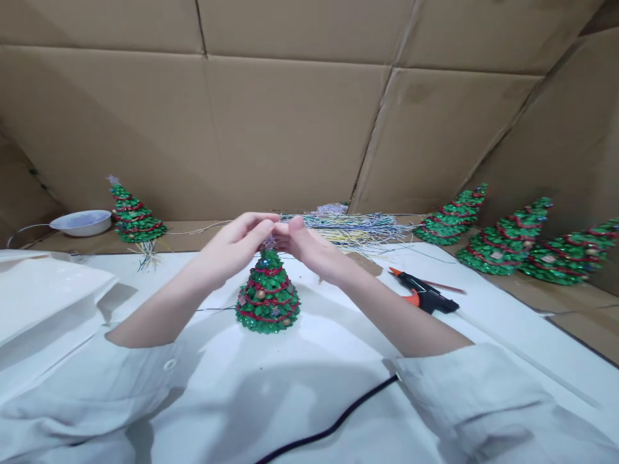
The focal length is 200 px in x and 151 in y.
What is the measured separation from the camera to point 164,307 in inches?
5.98

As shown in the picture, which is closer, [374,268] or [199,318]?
[199,318]

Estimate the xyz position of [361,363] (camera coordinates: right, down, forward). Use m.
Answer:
(0.065, 0.225, 0.267)

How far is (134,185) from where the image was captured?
1.638 feet

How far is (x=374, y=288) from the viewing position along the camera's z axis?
8.12 inches

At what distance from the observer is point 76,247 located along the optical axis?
0.408m

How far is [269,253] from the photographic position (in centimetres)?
22.7

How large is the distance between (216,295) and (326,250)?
0.808ft

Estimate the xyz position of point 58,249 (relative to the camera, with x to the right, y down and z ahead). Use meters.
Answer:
(-0.588, 0.053, 0.404)

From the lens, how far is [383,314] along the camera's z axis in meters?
0.214

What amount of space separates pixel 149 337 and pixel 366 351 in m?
0.265

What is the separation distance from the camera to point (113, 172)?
0.486 metres

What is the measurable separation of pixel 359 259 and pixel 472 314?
207mm

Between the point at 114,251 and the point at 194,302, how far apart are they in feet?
1.368

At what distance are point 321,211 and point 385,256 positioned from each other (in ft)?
0.930

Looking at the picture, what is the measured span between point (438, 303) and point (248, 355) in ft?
1.016

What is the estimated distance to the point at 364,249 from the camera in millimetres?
496

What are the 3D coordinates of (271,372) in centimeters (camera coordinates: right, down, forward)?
(-4.8, 23.1, 24.3)

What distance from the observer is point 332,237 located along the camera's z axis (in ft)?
1.665
